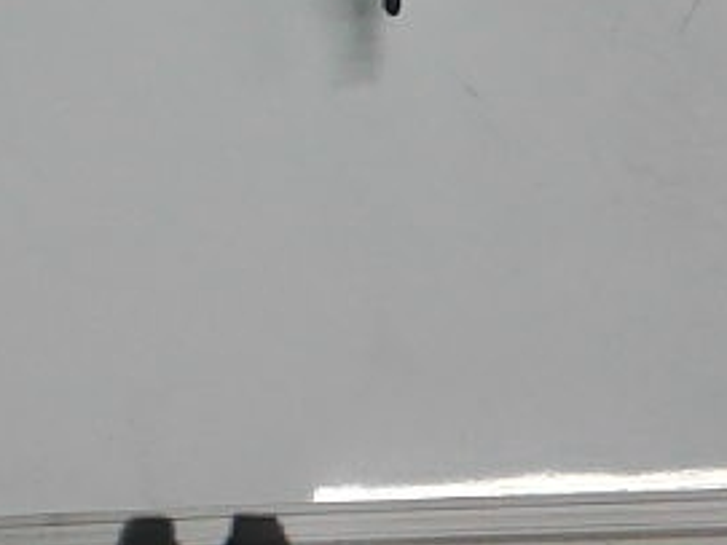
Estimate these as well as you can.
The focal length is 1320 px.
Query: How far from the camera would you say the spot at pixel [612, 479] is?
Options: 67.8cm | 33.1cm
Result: 33.1cm
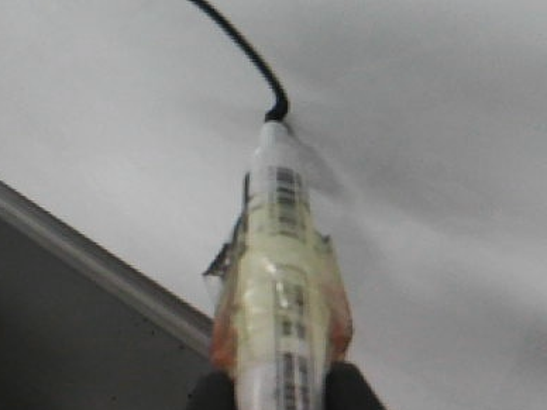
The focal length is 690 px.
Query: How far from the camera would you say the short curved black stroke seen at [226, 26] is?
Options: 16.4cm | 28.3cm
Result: 16.4cm
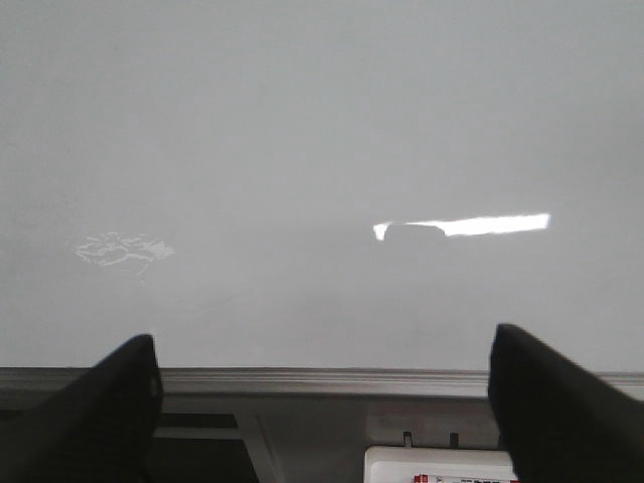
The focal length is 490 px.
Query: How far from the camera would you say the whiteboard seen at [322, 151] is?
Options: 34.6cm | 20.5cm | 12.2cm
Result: 34.6cm
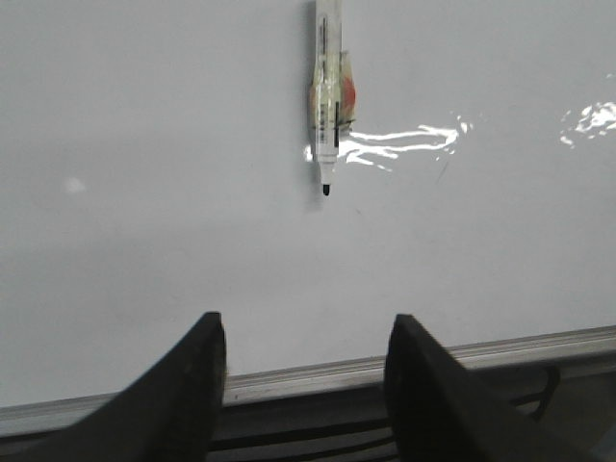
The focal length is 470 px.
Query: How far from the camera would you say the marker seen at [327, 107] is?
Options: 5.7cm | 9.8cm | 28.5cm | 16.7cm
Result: 28.5cm
